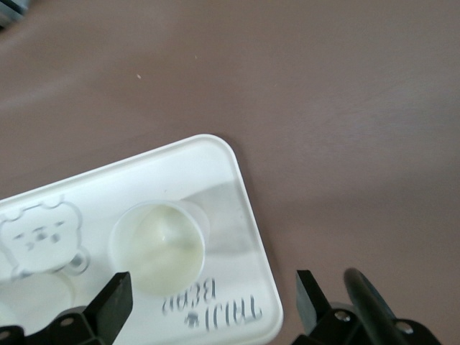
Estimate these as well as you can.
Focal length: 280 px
Q1. The tray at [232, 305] is to the right of the end effector, true? Reply YES or NO.
A1. YES.

Q2. If the gripper were to line up with the cup at [159, 237], would it shift left or right? Reply in plain English.
A2. left

Q3. Estimate how much forward motion is left before the fingertips draw level with the cup at [159, 237]. (Unit: m) No need to be exact. Reply in plain English.
A3. 0.13 m more.

Q4. What's the depth to the tray, in m? No need to be exact. Reply in plain English.
A4. I'd say 0.29 m.

